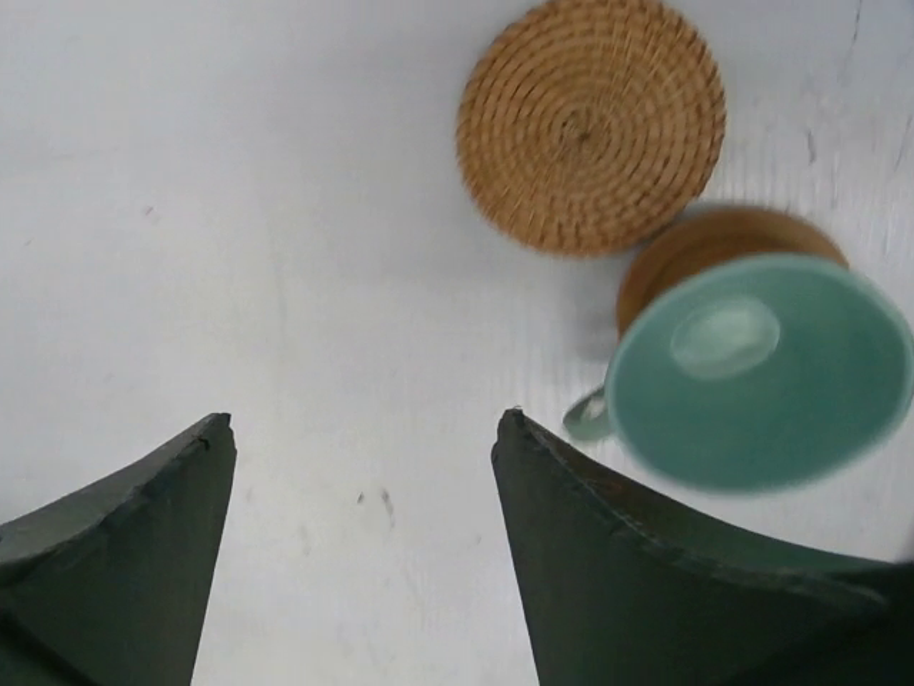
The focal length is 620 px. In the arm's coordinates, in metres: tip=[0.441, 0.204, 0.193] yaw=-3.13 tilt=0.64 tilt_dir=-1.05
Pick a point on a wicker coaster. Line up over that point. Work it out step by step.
Wicker coaster: at (593, 106)
Going straight down, the gripper lands at: (488, 279)
Error right in the image ≈ 0.041 m
Error up in the image ≈ 0.077 m
Image right, in the arm's axes = (cos(yaw), sin(yaw)) = (cos(-3.13), sin(-3.13)) = (-1.000, -0.012)
Image up, in the arm's axes = (-sin(yaw), cos(yaw)) = (0.012, -1.000)
Move = error right × image right + error up × image up = 0.041 × (-1.000, -0.012) + 0.077 × (0.012, -1.000) = (-0.040, -0.077) m
Goal = tip + move = (0.441, 0.204) + (-0.040, -0.077) = (0.401, 0.127) m
Distance to move = √((-0.040)² + (-0.077)²) = 0.087 m
Lined up to begin with (within 0.02 m)? 0.087 ≥ 0.02, so no
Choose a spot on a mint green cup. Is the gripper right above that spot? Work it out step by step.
Mint green cup: at (757, 386)
Going straight down, the gripper lands at: (488, 279)
Error right in the image ≈ 0.117 m
Error up in the image ≈ -0.032 m
Image right, in the arm's axes = (cos(yaw), sin(yaw)) = (cos(-3.13), sin(-3.13)) = (-1.000, -0.012)
Image up, in the arm's axes = (-sin(yaw), cos(yaw)) = (0.012, -1.000)
Move = error right × image right + error up × image up = 0.117 × (-1.000, -0.012) + (-0.032) × (0.012, -1.000) = (-0.117, 0.031) m
Goal = tip + move = (0.441, 0.204) + (-0.117, 0.031) = (0.324, 0.235) m
Distance to move = √((-0.117)² + 0.031²) = 0.121 m
Lined up (within 0.02 m)? 0.121 ≥ 0.02, so no
